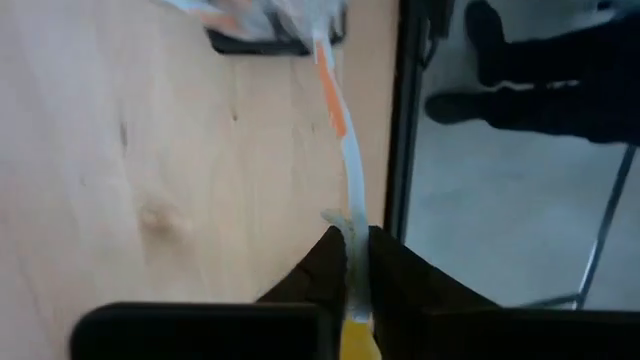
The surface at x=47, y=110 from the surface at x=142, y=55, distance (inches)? Roughly 3.2 in.
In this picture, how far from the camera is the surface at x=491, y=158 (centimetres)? Roughly 136.8 cm.
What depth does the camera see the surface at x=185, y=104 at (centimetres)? Roughly 26.6 cm.
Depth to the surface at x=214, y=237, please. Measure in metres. Roughly 0.312 m.
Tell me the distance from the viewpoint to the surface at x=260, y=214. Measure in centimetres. Roughly 31.7 cm.
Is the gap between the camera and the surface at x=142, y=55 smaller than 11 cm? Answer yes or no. No.
